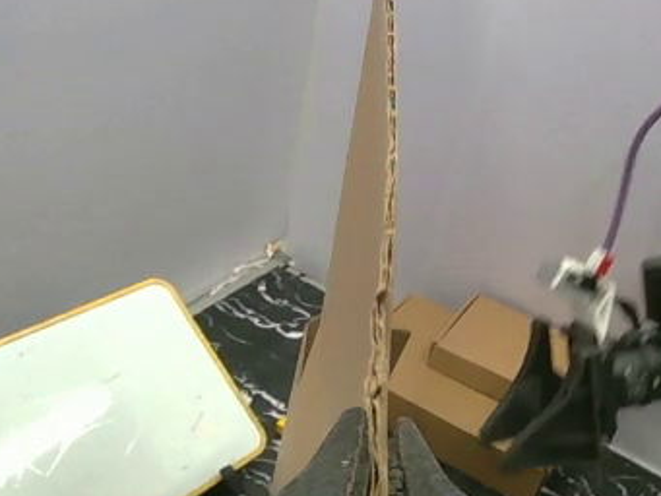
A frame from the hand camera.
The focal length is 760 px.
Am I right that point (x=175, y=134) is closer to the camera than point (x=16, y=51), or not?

no

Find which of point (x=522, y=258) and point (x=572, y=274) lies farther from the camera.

point (x=522, y=258)

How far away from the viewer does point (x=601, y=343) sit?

59 centimeters

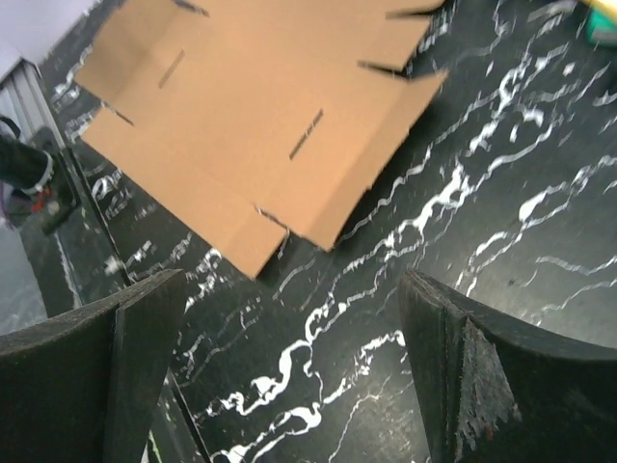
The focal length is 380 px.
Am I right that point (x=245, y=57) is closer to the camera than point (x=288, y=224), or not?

no

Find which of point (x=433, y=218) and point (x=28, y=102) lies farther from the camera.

point (x=28, y=102)

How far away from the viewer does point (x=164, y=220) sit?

44 centimeters

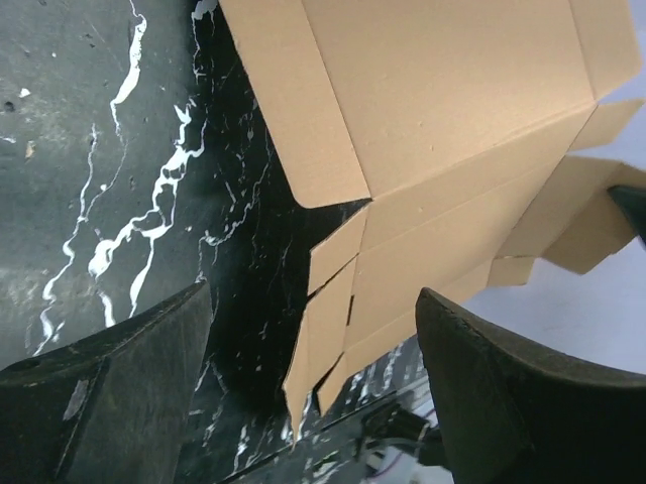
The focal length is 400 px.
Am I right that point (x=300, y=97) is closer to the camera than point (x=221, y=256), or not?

yes

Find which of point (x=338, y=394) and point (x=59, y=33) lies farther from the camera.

point (x=338, y=394)

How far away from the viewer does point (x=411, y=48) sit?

26 centimeters

